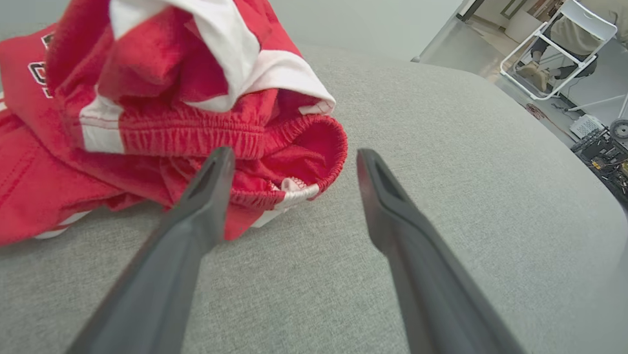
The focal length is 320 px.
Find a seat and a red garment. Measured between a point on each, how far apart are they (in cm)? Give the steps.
Seat: at (572, 10), depth ~ 226.0 cm
Red garment: at (172, 77), depth ~ 12.4 cm
Offset across the image ~ 235.0 cm
Depth offset = 226.0 - 12.4 = 213.6 cm
Straight-line distance = sqrt(offset across the image**2 + depth offset**2) = sqrt(235.0**2 + 213.6**2) = 317.6 cm
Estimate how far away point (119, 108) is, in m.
0.138
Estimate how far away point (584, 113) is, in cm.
266.6
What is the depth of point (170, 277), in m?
0.066
